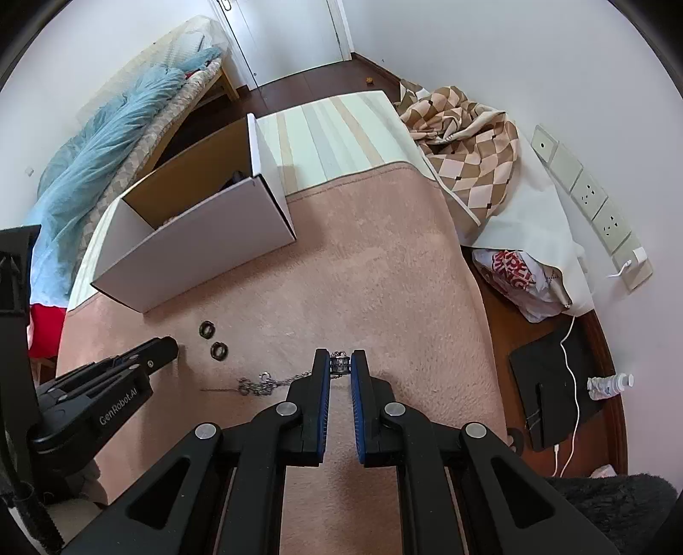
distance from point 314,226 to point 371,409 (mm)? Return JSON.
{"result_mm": 162}
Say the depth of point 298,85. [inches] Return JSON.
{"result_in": 60}
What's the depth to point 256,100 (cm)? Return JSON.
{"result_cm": 153}
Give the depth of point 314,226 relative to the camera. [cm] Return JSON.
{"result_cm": 21}
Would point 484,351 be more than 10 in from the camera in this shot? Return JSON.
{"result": false}
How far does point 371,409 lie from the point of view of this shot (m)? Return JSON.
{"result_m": 0.08}
